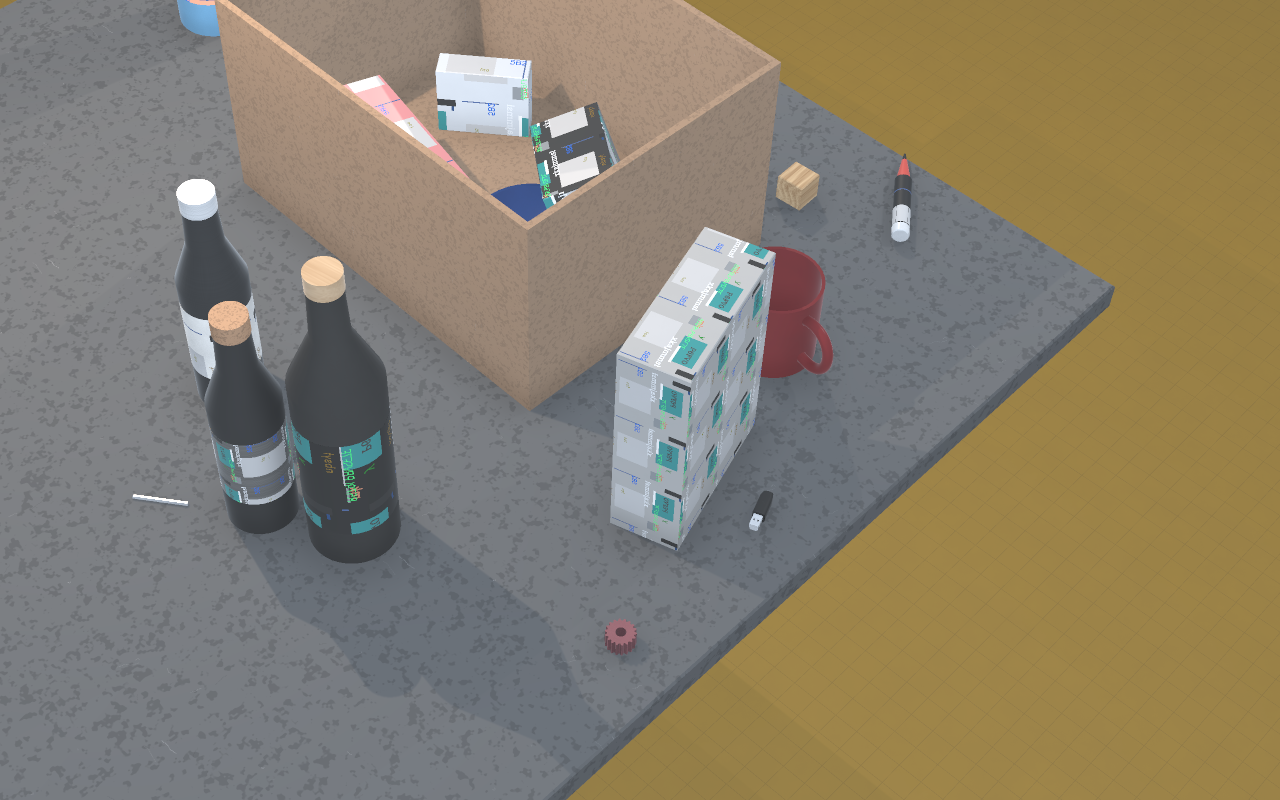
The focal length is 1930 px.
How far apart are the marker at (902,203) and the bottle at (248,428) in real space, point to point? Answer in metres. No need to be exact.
0.7 m
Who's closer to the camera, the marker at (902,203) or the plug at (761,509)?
the plug
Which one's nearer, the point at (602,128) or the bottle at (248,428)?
the bottle at (248,428)
